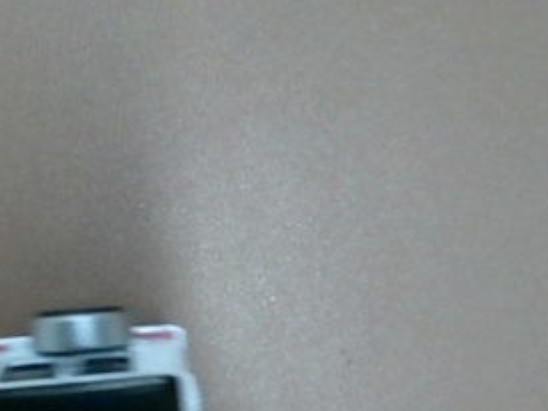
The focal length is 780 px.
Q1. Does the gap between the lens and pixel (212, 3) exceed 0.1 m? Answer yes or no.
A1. yes

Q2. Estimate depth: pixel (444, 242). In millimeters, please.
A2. 201

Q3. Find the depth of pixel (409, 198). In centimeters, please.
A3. 20

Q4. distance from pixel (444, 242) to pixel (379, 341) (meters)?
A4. 0.03

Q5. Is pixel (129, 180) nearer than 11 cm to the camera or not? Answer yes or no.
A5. no

